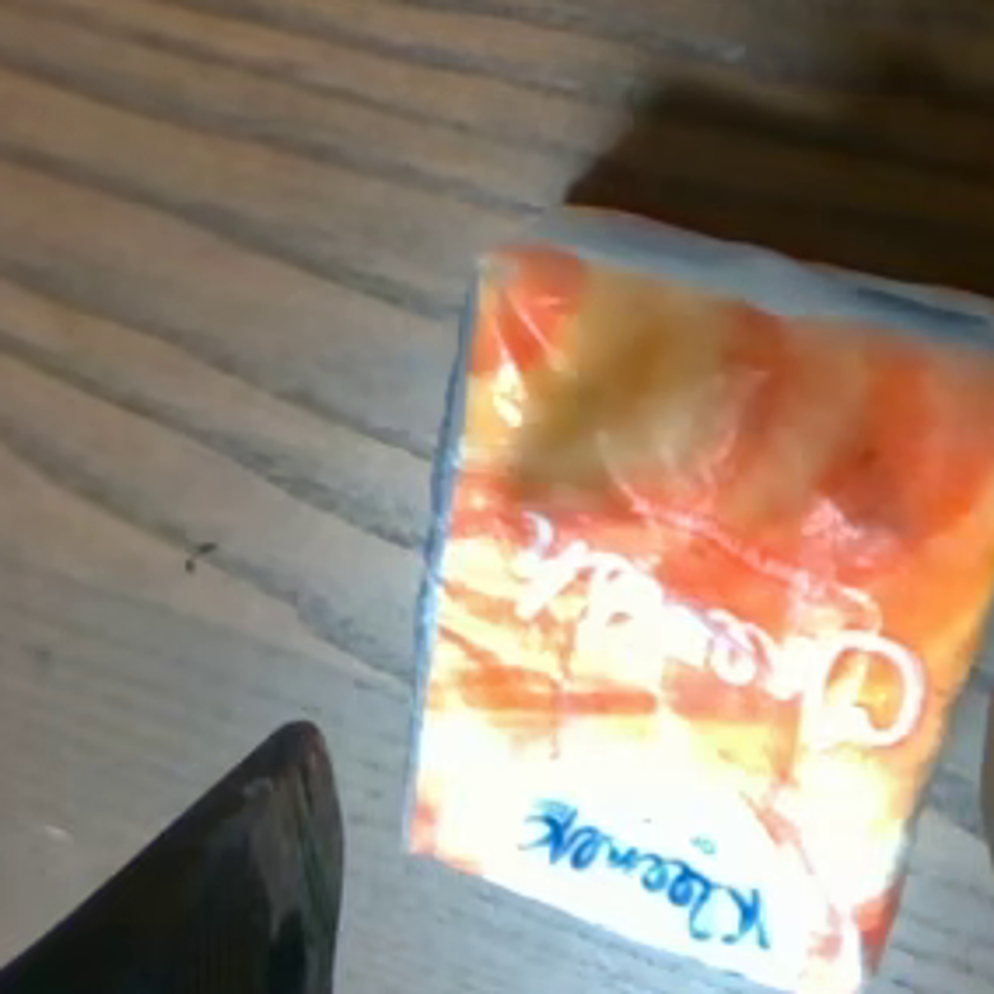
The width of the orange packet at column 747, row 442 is 2.0 inches.
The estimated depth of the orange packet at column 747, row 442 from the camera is 3.9 inches.
